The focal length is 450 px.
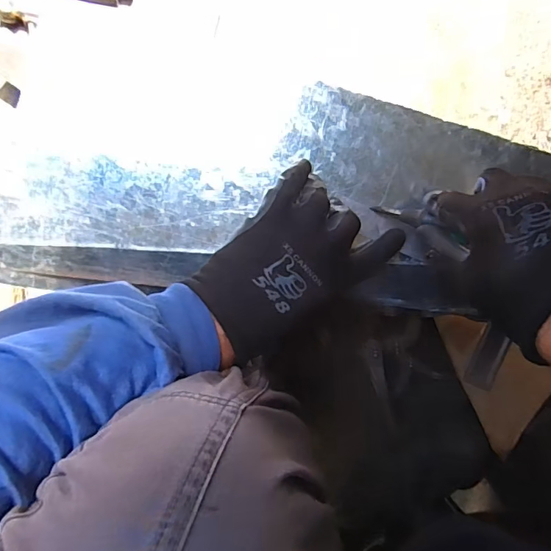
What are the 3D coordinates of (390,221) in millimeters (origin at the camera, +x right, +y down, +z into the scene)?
(107, -49, 397)

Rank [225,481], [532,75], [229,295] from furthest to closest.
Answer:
[532,75] → [229,295] → [225,481]

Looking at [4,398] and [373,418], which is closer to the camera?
[4,398]

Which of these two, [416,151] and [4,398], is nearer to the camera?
[4,398]

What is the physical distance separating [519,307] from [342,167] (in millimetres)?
205

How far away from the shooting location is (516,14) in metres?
0.59

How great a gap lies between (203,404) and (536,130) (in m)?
0.64

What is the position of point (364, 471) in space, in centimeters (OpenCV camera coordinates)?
(13.0, 27.1, 63.8)

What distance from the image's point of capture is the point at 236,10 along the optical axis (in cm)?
62.2

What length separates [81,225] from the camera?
0.41 metres

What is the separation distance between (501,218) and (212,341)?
0.21 meters

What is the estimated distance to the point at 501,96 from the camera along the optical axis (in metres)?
0.61

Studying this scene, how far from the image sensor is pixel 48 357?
27.7 centimetres

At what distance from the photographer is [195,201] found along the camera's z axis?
1.330 ft

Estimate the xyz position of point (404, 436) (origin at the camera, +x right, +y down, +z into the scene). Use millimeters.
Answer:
(190, 229, 641)

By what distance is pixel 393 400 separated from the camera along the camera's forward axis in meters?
0.66

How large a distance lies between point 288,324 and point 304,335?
0.32 metres

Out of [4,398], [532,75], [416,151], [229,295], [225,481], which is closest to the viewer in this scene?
[225,481]

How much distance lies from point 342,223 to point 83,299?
182mm

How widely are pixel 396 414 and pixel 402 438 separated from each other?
0.03 meters

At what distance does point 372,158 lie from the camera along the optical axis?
0.39 metres

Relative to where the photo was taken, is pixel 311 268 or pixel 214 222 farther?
pixel 214 222

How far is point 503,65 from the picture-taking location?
23.89 inches
